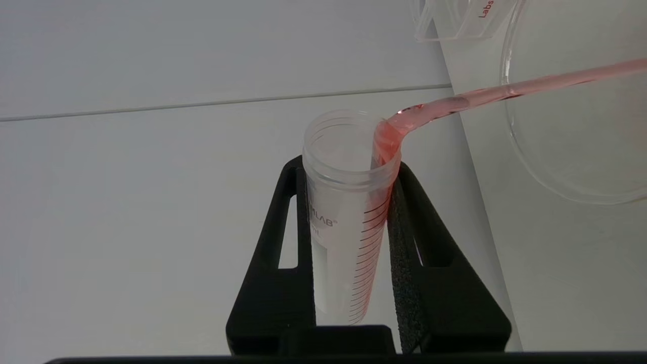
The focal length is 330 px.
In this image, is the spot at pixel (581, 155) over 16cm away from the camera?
Yep.

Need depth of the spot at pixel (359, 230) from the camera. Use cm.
12.0cm.

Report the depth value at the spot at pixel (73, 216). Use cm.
38.6cm.

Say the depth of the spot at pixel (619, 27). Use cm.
19.9cm.

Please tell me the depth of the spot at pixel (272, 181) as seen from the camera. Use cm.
39.0cm.

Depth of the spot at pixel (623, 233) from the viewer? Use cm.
20.8cm.

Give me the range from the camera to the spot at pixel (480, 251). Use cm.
36.0cm.

